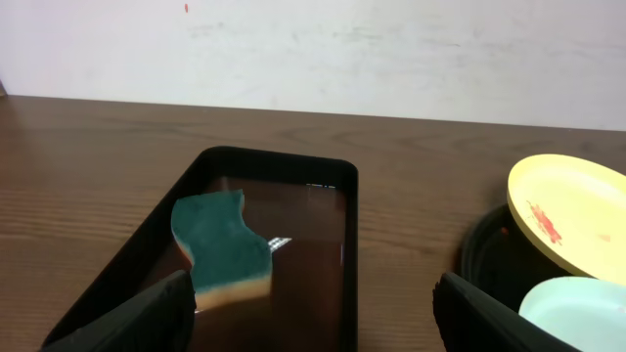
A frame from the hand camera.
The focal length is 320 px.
<question>What is the lateral distance, with direction, from the gripper tips to the sponge at <227, 252>?</question>
<answer>left: 7.4 centimetres</answer>
<question>What is the lateral distance, with direction, from the gripper tips to the yellow plate at <565, 191>?</question>
<answer>right: 30.3 centimetres</answer>
<question>What is the lateral distance, with direction, from the gripper tips to the black tray at <225, 161>?</question>
<answer>left: 11.2 centimetres</answer>
<question>How far away along the pointing direction is the black tray at <225, 161> from the gripper fingertips?</question>
<answer>29.0 centimetres</answer>
<question>What's the z-distance of the yellow plate at <565, 191> from the camera?</question>
<answer>38.2 centimetres</answer>
